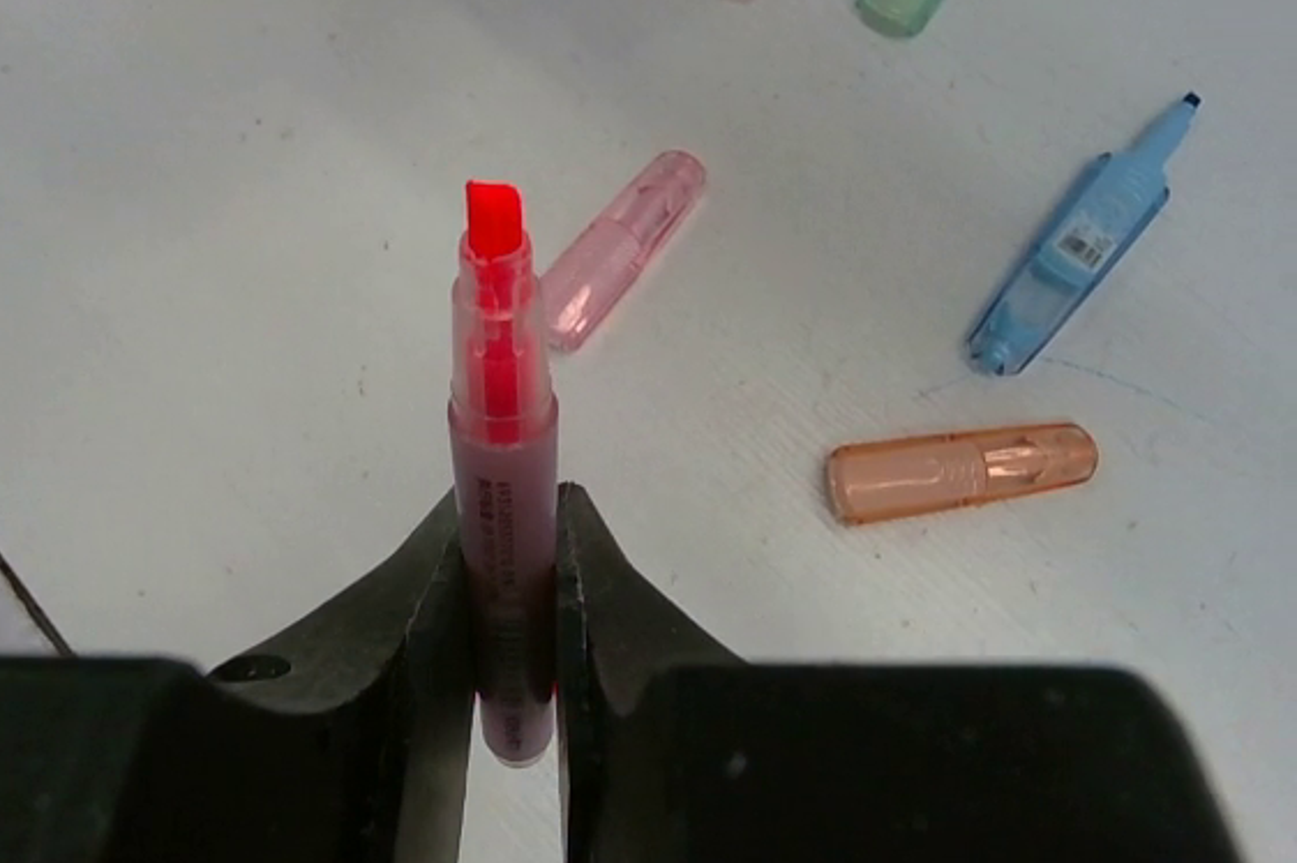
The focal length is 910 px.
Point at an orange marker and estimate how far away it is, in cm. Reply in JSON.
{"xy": [905, 478], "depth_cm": 29.6}
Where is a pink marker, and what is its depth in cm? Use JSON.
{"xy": [608, 259], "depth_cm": 32.5}
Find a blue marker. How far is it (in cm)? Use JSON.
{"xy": [1120, 192], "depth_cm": 29.6}
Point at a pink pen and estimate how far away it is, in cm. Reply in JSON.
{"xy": [504, 409], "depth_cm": 9.0}
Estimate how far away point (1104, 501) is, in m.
0.296
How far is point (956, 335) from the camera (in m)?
0.312
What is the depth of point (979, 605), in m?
0.299
